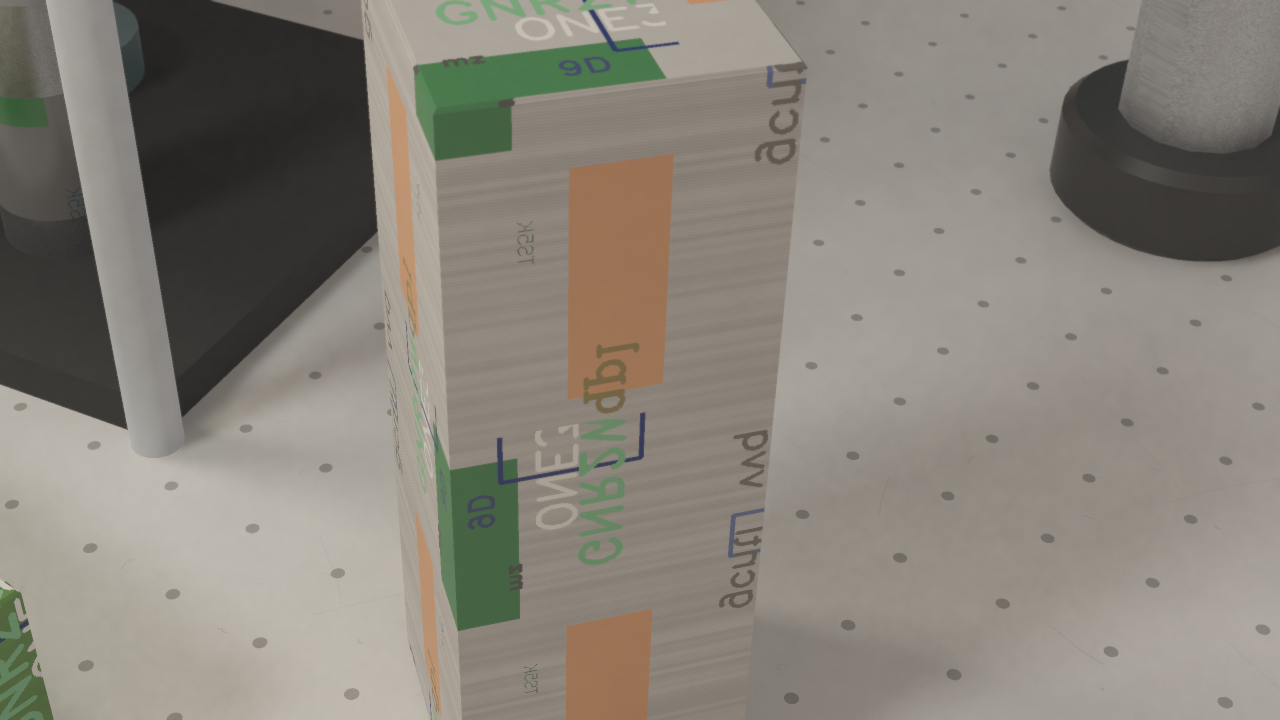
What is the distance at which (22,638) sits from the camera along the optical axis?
0.404 metres

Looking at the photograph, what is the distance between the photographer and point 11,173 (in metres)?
0.571

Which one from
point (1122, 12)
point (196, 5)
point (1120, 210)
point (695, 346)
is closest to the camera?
point (695, 346)

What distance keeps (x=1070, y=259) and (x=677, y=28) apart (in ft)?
1.112

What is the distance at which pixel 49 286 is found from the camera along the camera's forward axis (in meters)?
0.578

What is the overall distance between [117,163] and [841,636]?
0.231 metres

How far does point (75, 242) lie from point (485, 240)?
0.310 m

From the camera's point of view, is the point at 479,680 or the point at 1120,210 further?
the point at 1120,210

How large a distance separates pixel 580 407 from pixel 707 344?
0.028 metres

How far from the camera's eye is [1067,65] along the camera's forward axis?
744mm

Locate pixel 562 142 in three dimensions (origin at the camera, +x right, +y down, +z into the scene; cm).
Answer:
(-1.3, -3.8, 31.3)

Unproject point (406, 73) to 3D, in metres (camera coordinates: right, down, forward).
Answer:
(-0.042, -0.051, 0.323)

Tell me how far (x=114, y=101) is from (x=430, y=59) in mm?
180

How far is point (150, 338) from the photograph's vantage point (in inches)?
20.13

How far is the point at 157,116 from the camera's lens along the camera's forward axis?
663 millimetres

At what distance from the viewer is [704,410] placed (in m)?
0.362

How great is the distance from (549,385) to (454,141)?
0.059 meters

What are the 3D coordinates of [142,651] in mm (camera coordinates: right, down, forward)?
(-131, 77, 476)

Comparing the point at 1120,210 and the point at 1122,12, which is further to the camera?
the point at 1122,12

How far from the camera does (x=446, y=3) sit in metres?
0.332

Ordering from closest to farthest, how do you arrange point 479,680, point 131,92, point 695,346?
point 695,346 < point 479,680 < point 131,92

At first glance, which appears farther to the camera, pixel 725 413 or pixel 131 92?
pixel 131 92

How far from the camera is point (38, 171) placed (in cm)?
56.9
